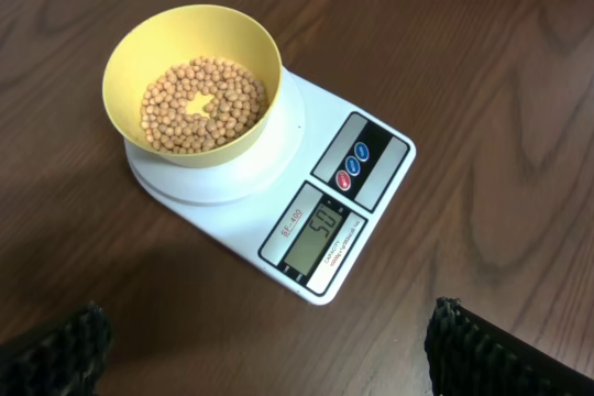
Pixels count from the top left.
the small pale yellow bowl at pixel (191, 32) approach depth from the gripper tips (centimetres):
22.1
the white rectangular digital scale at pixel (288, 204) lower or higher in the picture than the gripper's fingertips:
higher
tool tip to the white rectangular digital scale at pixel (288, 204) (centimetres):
17.2
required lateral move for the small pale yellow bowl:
left
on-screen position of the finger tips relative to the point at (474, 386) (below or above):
above
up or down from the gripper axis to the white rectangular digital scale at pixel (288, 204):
down
